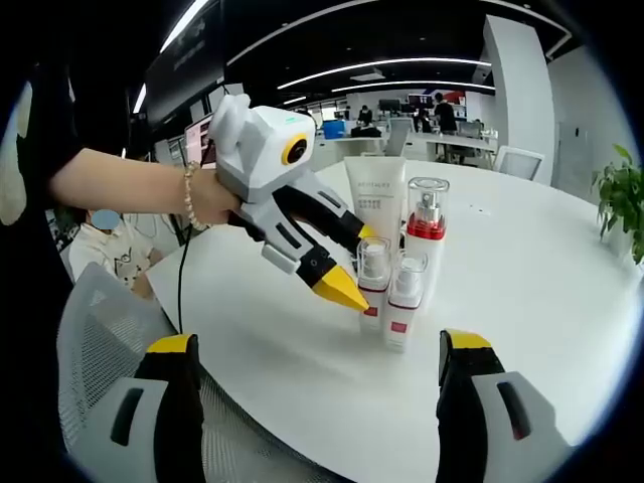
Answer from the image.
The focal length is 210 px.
What distance is the surface at [474, 340] from the camera at? Tell me briefly.
Answer:
7.5 centimetres from the camera.
For the log: distance between the surface at [329, 184] and the surface at [383, 166]? Tell me briefly.
Answer:
Around 60.9 centimetres, point to point.
Compare the depth of the surface at [230, 110] and the surface at [228, 348]; which is closer to the camera? Tell me briefly.
Answer:
The surface at [230, 110].
Calculate the distance from the surface at [249, 337] to the surface at [230, 110]. Tell me briefly.
Answer:
They're about 26.2 centimetres apart.
What's the camera's distance to the surface at [249, 337]? Tell me briefly.
Answer:
Its depth is about 25.6 centimetres.
Farther one, the surface at [255, 161] or the surface at [383, 166]? Tell me briefly.
Answer:
The surface at [383, 166] is further.
